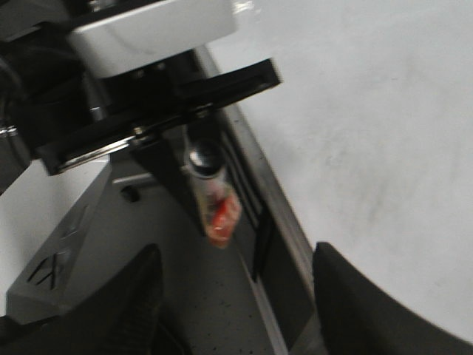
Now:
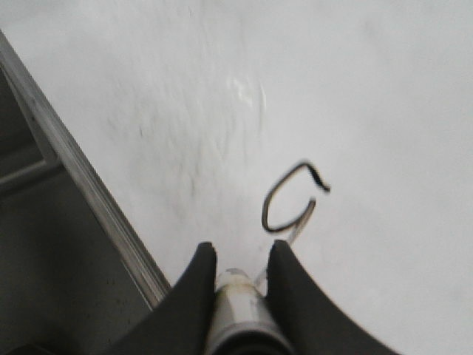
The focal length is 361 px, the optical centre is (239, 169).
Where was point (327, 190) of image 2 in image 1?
out of view
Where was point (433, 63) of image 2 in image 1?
out of view
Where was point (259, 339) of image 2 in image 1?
on the gripper
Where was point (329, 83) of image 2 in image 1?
out of view
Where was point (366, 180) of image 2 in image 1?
out of view
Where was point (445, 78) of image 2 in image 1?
out of view
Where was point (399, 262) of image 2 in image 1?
out of view
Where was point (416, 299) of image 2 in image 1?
out of view
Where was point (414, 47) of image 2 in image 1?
out of view
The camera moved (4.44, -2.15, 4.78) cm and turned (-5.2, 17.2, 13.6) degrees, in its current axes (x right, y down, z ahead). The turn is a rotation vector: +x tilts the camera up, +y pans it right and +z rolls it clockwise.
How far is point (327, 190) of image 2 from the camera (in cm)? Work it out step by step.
In image 1: out of view, so can't triangulate
Depth by eye ≈ 19.9 cm
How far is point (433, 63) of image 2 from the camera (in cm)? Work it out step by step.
In image 1: out of view, so can't triangulate
Depth by eye ≈ 17.7 cm
